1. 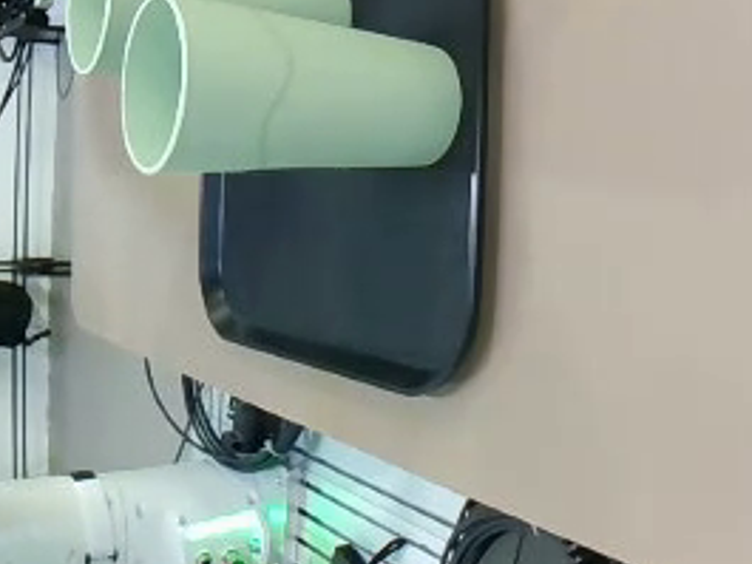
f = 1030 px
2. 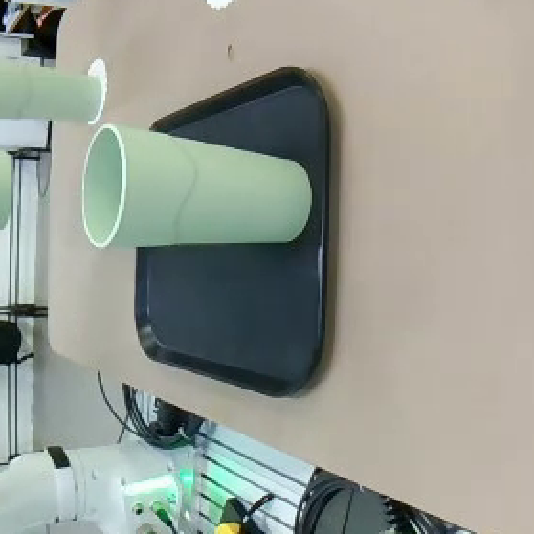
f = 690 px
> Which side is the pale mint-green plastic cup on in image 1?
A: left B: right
A
